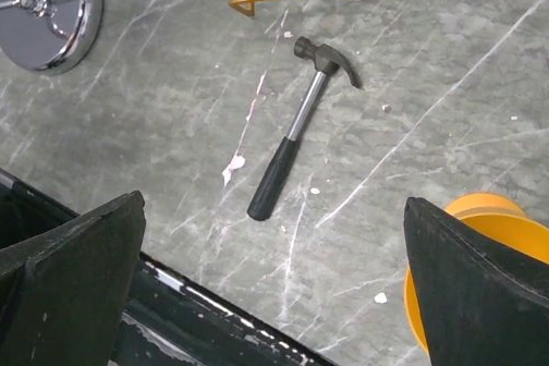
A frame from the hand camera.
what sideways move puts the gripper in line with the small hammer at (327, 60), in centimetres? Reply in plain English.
In the left-right direction, the small hammer at (327, 60) is displaced from the claw by 3.7cm to the right.

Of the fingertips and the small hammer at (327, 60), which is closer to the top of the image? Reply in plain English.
The small hammer at (327, 60) is nearer the top of the image than the fingertips.

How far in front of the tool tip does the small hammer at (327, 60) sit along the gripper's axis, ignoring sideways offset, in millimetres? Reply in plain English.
Along the tool axis, the small hammer at (327, 60) sits beyond the tool tip by 231mm.

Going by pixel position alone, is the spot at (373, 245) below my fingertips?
Yes.

